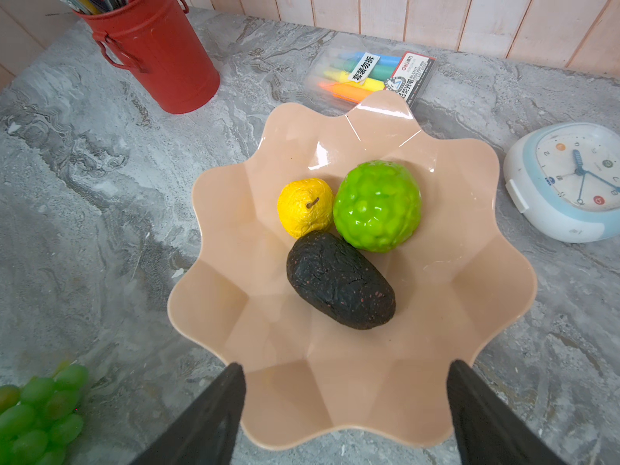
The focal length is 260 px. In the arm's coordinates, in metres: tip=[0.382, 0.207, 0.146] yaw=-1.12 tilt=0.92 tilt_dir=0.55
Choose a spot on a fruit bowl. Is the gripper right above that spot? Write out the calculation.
Fruit bowl: at (331, 376)
Spot straight below the gripper: (358, 368)
Gap right in the image ≈ -0.019 m
Gap up in the image ≈ -0.004 m
Image right, in the arm's axes = (cos(yaw), sin(yaw)) = (cos(-1.12), sin(-1.12)) = (0.436, -0.900)
Image up, in the arm's axes = (-sin(yaw), cos(yaw)) = (0.900, 0.436)
Move = gap right * image right + gap up * image up = -0.019 * (0.436, -0.900) + (-0.004) * (0.900, 0.436) = (-0.012, 0.015) m
New position = tip + move = (0.382, 0.207) + (-0.012, 0.015) = (0.370, 0.222) m
Length of the move = sqrt((-0.012)^2 + 0.015^2) = 0.019 m
Lined up (within 0.02 m)? 0.019 < 0.02, so yes
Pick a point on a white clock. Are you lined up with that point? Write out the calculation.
White clock: at (579, 181)
Spot straight below the gripper: (358, 368)
Gap right in the image ≈ 0.192 m
Gap up in the image ≈ 0.131 m
Image right, in the arm's axes = (cos(yaw), sin(yaw)) = (cos(-1.12), sin(-1.12)) = (0.436, -0.900)
Image up, in the arm's axes = (-sin(yaw), cos(yaw)) = (0.900, 0.436)
Move = gap right * image right + gap up * image up = 0.192 * (0.436, -0.900) + 0.131 * (0.900, 0.436) = (0.202, -0.116) m
New position = tip + move = (0.382, 0.207) + (0.202, -0.116) = (0.584, 0.091) m
Length of the move = sqrt(0.202^2 + (-0.116)^2) = 0.233 m
Lined up (within 0.02 m)? 0.233 >= 0.02, so no
